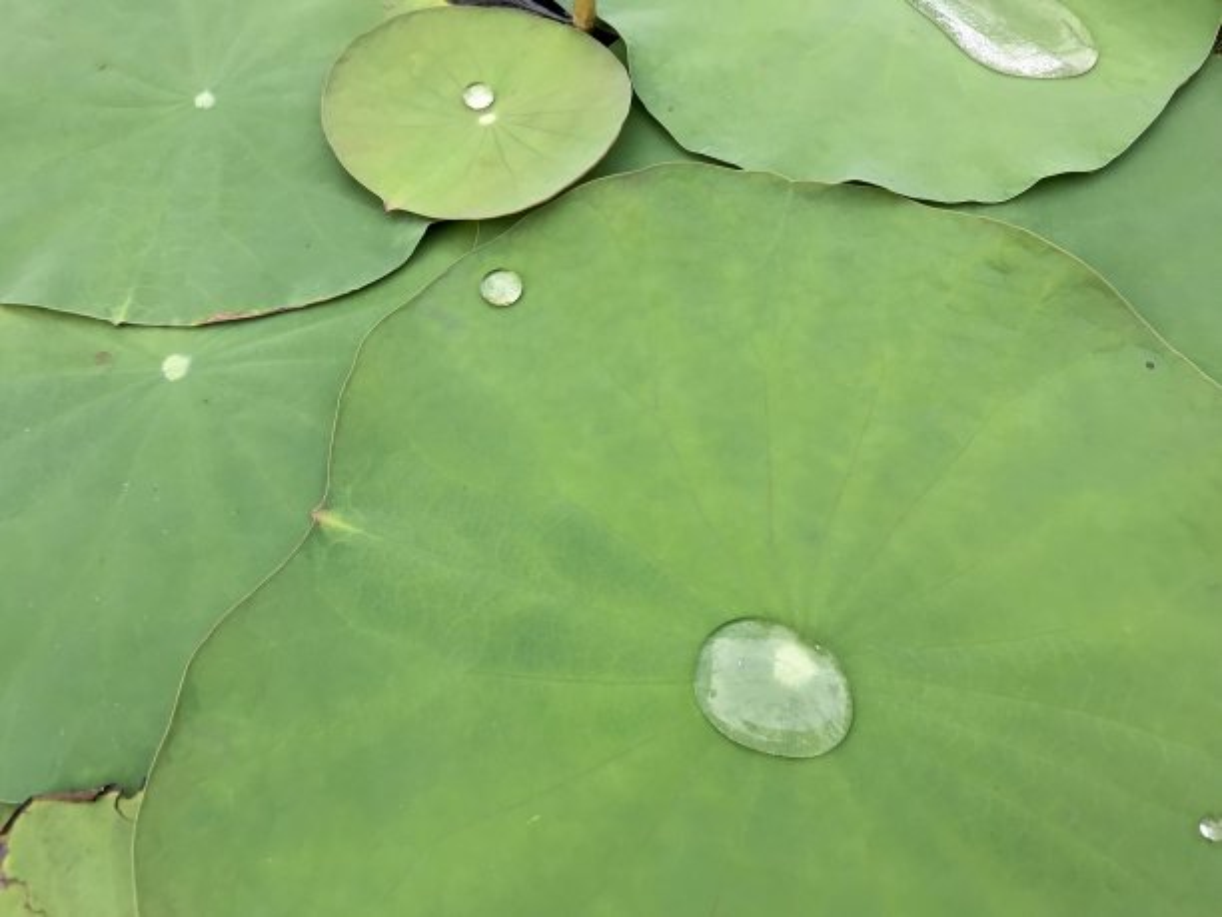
Prompt: I'm curious how wide the clear water bead at (773,690) is. Round it.
Response: 5 cm

Prompt: What's the overall length of the small round lotus leaf at (472,108)? Round it.
Response: 12 cm

